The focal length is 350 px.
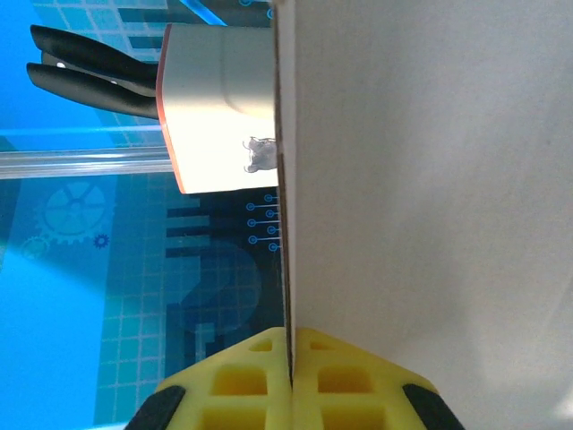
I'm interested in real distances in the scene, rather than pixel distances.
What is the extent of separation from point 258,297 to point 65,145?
0.496m

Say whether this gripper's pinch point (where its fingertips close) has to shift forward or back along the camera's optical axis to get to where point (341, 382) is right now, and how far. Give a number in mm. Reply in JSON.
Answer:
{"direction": "back", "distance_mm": 21}

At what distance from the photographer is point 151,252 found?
681mm

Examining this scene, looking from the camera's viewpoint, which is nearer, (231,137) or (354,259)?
(354,259)

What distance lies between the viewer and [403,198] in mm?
106

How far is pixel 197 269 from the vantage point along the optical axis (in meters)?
0.675

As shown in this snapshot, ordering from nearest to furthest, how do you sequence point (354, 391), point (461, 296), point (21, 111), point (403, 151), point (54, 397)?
1. point (354, 391)
2. point (403, 151)
3. point (461, 296)
4. point (54, 397)
5. point (21, 111)

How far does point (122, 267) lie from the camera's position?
0.664 meters

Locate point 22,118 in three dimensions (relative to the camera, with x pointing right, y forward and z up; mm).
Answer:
(-483, 632, 182)

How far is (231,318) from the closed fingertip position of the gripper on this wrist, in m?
0.580

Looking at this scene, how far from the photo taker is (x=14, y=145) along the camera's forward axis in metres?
0.689

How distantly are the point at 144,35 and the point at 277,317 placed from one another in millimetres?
510

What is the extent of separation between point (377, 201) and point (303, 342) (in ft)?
0.157

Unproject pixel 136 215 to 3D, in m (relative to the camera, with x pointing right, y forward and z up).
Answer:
(-0.307, 0.709, 0.006)

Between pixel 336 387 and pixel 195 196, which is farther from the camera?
pixel 195 196

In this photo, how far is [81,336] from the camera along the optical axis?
611 mm

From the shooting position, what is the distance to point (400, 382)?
64 mm

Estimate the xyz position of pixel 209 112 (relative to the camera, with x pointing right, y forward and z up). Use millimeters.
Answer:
(-63, 281, 85)

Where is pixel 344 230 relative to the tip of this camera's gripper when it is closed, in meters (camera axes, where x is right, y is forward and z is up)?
(0.016, 0.016, 0.031)

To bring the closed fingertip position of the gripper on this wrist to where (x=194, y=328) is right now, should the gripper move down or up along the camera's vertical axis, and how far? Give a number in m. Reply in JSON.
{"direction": "down", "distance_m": 0.164}

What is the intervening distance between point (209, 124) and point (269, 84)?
0.059 meters

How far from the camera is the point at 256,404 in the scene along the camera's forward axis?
0.194 feet

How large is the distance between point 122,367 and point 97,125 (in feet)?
1.462

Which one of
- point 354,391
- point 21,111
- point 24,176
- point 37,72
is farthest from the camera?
point 24,176

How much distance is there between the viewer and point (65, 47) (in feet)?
1.018

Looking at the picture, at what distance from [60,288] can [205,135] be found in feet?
1.737

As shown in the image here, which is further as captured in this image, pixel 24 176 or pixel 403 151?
pixel 24 176
